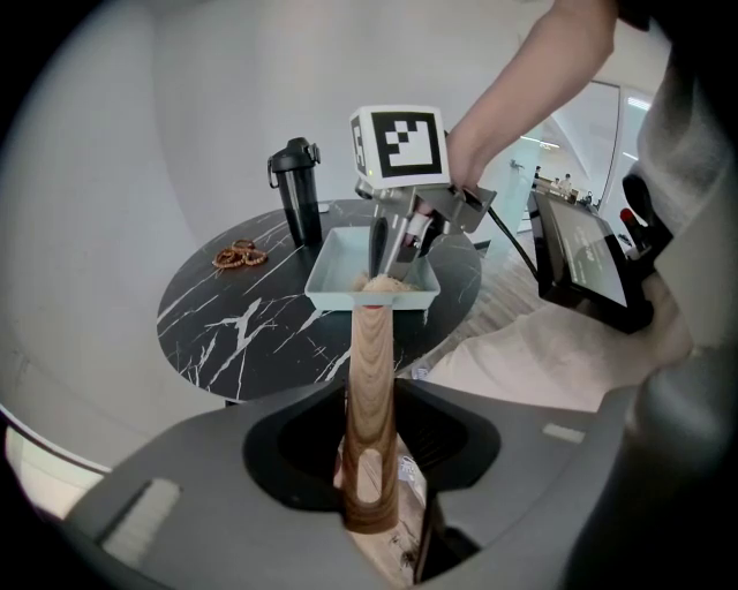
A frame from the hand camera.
When you look at this picture and think about how far things are from the camera, which would you say is nearer, pixel 361,415 or pixel 276,163? Pixel 361,415
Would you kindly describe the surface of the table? It is a dark, rounded tabletop with white, marble-like veins.
Less than 0.48 m between the lens and pixel 227,198? (yes/no) No
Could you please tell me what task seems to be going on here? A wooden-handled brush seems to be being used in a shallow tray, perhaps to scrub it.
Along the viewing direction, how far away is the spot at 340,263 in meters? 0.303 m
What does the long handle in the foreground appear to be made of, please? Wood
Tell me how far into the scene the scrubber at 381,281 sits, measured from the camera. (in meters) 0.193 m
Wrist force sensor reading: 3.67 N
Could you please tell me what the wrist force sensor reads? 3.67 N
